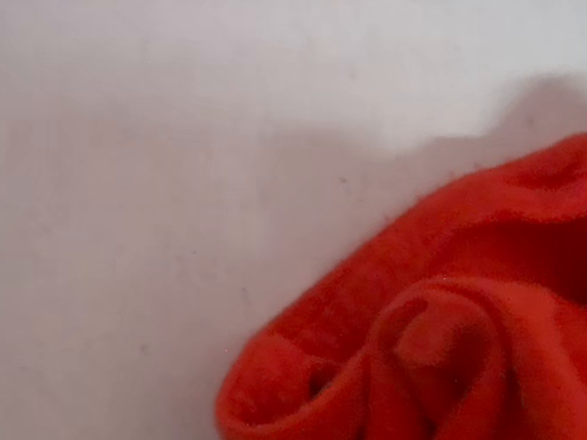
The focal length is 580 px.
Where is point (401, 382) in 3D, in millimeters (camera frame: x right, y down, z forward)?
(16, 23, 89)

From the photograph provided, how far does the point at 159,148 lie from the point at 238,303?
1.16 inches

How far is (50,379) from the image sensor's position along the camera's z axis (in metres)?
0.096

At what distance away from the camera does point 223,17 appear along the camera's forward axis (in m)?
0.109

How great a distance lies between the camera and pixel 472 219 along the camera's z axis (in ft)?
0.357

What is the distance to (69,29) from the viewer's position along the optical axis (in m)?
0.103

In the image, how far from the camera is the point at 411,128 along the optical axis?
11.5 centimetres

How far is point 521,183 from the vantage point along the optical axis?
11.3 centimetres

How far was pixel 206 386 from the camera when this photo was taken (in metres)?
0.102

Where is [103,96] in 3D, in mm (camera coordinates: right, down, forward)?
(-34, -20, 103)

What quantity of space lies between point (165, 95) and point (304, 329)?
4.6 centimetres

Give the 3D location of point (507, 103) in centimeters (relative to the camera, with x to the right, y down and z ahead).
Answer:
(3.8, -1.8, 11.9)

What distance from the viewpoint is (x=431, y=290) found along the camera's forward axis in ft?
0.301

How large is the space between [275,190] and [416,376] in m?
0.040

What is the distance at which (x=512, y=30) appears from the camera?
121mm

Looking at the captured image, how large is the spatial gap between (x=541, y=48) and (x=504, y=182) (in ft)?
0.084

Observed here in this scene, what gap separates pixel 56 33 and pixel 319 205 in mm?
54
